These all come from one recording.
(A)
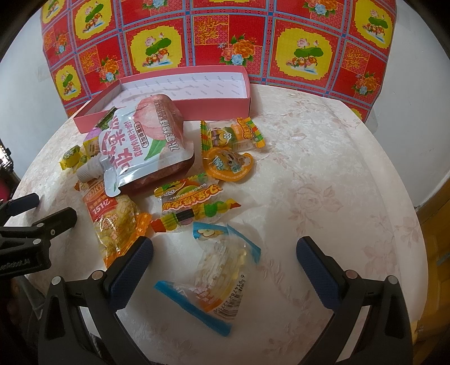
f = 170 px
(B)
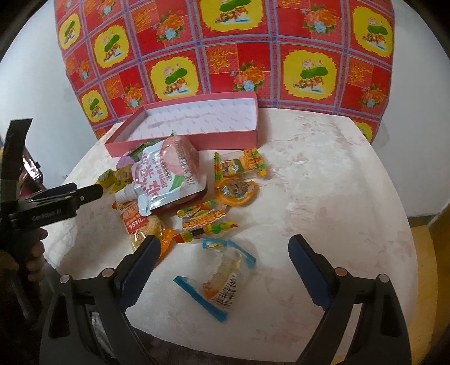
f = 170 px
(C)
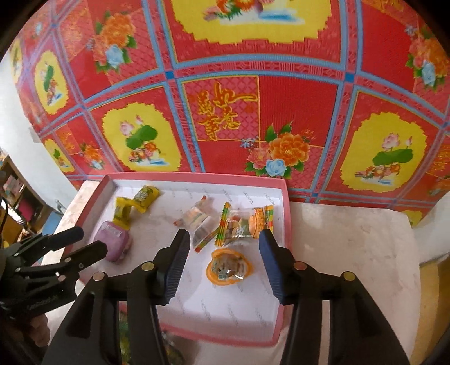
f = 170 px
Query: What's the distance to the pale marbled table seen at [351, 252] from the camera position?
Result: 5.8 inches from the camera.
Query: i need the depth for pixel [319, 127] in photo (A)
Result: The depth is 7.9 inches.
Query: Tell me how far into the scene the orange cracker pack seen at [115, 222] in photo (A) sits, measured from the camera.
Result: Depth: 4.0 inches.
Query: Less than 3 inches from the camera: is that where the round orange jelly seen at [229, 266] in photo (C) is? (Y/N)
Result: N
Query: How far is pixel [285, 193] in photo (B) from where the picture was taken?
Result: Estimated at 7.3 inches.
